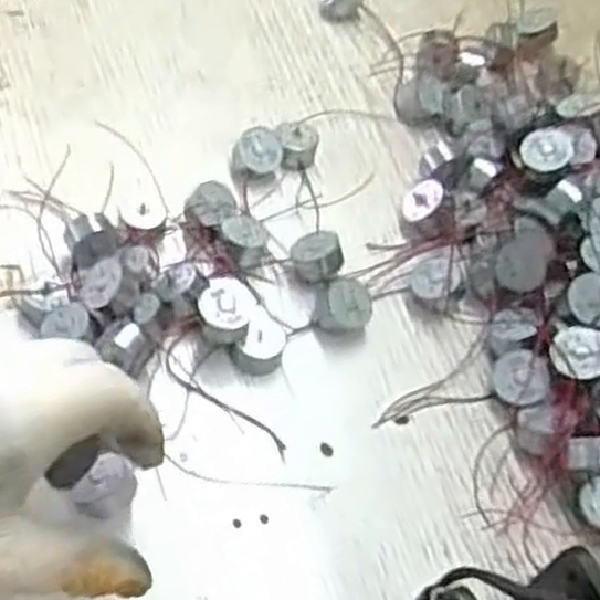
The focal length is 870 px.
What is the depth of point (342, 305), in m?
0.398
